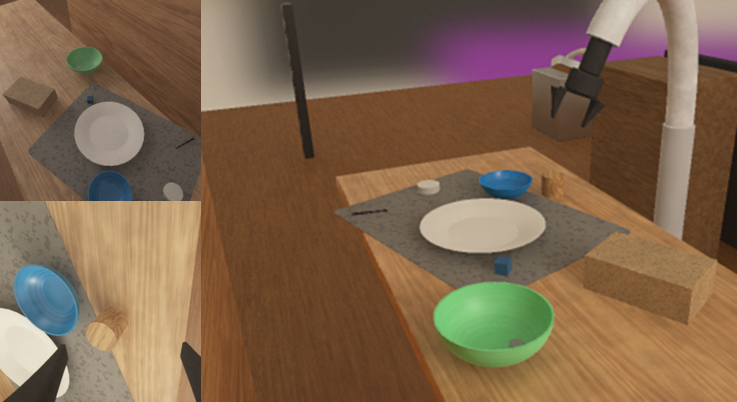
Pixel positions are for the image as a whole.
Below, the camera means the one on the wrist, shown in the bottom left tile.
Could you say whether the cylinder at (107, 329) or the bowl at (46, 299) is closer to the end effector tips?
The cylinder is nearest.
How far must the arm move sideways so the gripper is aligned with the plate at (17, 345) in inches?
My estimate is 9.5 in left.
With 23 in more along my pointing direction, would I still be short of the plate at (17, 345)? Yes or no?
no
